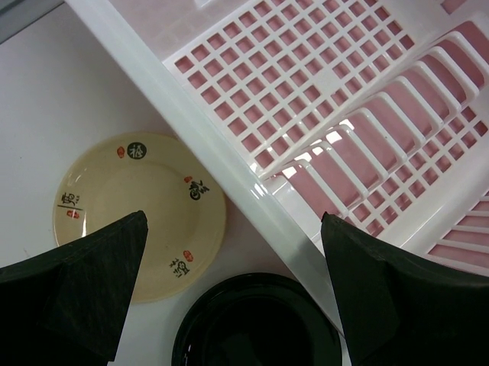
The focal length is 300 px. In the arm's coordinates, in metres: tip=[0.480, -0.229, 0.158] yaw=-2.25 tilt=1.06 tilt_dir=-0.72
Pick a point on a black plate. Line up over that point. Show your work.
Black plate: pixel (256, 324)
Spot straight below the gripper: (231, 229)
Offset right in the image ~ 0.022 m
Offset up in the image ~ -0.086 m
Image right, in the arm's axes = (cos(yaw), sin(yaw)) = (cos(-2.25), sin(-2.25)) = (-0.628, -0.778)
Image up, in the arm's axes = (-sin(yaw), cos(yaw)) = (0.778, -0.628)
Move = offset right * image right + offset up * image up = 0.022 * (-0.628, -0.778) + (-0.086) * (0.778, -0.628) = (-0.081, 0.037) m
Goal = tip + move = (0.480, -0.229) + (-0.081, 0.037) = (0.399, -0.192) m
Distance to move = sqrt((-0.081)**2 + 0.037**2) = 0.089 m
Lined up before moving (within 0.02 m)? 0.089 >= 0.02, so no
